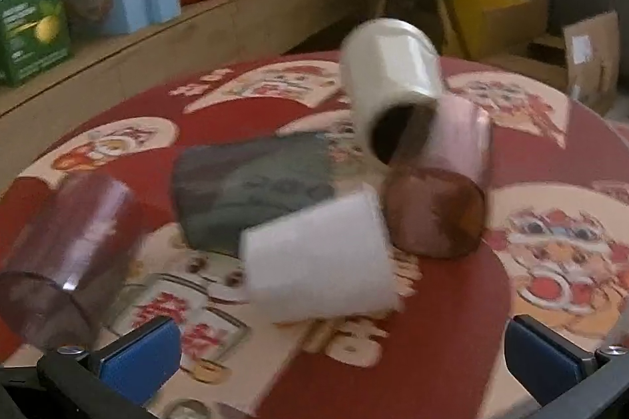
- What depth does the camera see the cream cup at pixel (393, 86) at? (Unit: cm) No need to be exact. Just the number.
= 33
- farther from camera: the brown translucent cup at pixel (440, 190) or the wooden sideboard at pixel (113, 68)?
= wooden sideboard
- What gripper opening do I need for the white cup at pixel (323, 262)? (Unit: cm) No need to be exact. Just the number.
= 7
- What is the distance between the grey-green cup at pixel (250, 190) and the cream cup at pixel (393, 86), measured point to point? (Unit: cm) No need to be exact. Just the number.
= 13
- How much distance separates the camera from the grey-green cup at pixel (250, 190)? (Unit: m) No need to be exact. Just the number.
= 0.27
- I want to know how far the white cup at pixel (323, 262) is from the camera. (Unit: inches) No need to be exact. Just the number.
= 9
